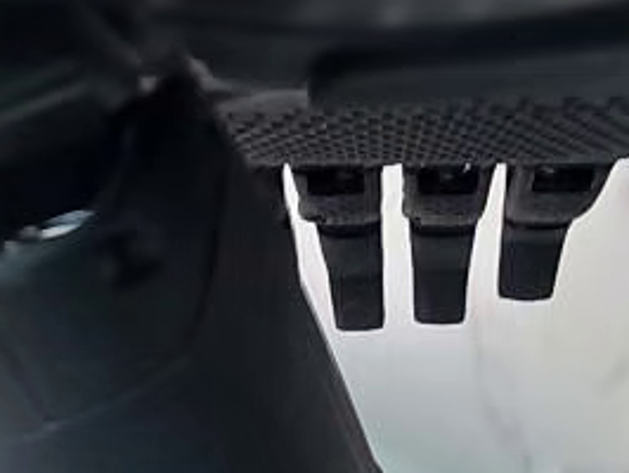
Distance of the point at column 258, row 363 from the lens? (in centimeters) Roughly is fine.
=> 6
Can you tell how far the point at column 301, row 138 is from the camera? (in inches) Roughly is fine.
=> 3
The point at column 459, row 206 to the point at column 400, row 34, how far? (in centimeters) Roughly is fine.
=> 8
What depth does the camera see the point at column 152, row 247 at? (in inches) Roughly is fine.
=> 2
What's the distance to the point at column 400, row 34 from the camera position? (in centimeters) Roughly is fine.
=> 6
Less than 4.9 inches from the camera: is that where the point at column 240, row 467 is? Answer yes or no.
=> Yes
